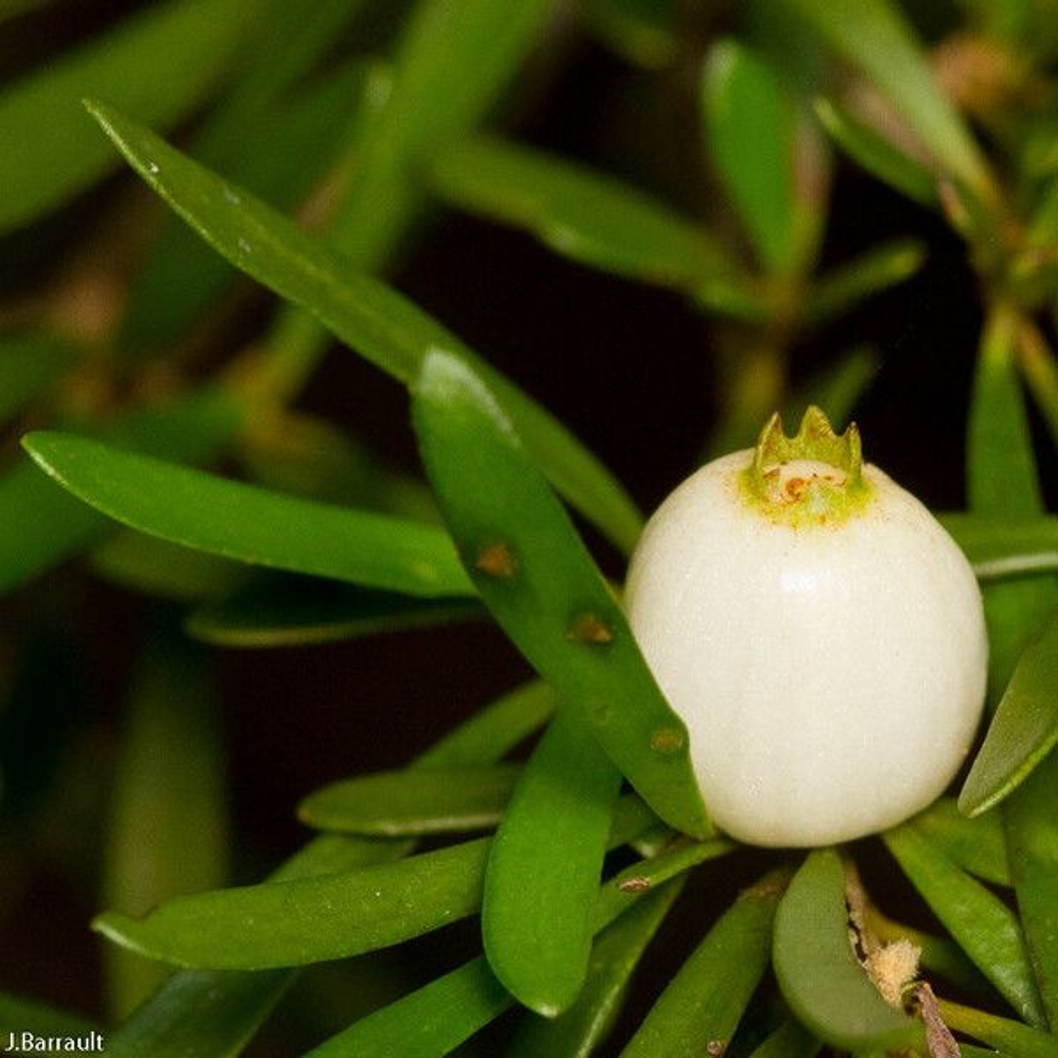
(1) camera to the green calyx located at (806, 473) distance pls
(Unit: cm)
Solution: 5.6
(2) From the viewpoint of this shot, is the green leaf located at (358, 307) under 3 centimetres away?
Solution: No.
(3) the white fruit located at (810, 639) further than 2.5 centimetres from cam
Solution: Yes.
(4) Depth reading at the narrow leaf located at (316, 908)? (Unit: cm)
Solution: 5.5
(5) Seen from the camera, which is farther off, the spot at (898, 782) or the spot at (473, 194)?
Solution: spot at (473, 194)
(6) Find the depth of the spot at (330, 291). (Unit: cm)
Solution: 6.1
(7) Estimate the distance that separates the green calyx located at (806, 473) and the white fruit located at (810, 639). (Unit: cm)
Solution: 0.4
